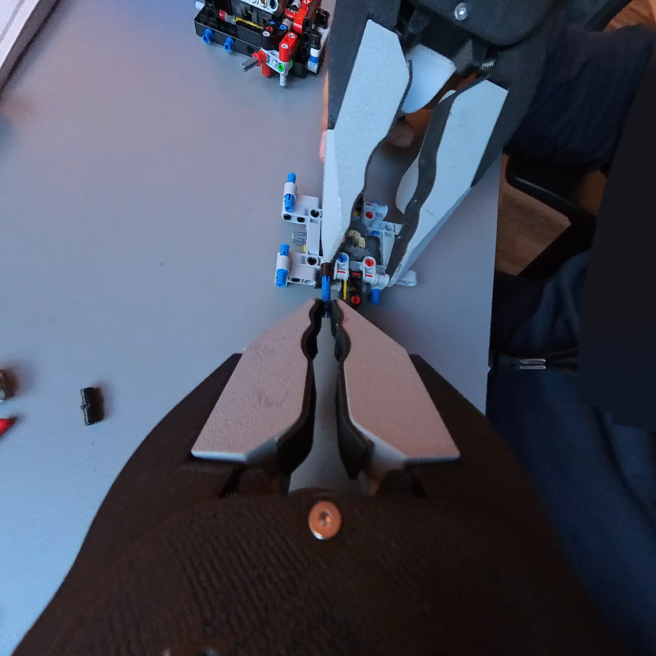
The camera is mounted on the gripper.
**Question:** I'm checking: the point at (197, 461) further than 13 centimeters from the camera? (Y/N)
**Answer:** N

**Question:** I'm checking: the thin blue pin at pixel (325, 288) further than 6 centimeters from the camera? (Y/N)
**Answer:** Y

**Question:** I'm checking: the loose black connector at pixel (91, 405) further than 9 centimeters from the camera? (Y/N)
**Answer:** Y

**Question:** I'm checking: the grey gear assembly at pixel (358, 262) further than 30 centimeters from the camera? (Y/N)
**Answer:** N

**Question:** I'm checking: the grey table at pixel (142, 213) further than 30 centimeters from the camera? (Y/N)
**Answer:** N

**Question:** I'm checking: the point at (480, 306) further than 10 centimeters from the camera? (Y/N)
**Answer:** Y

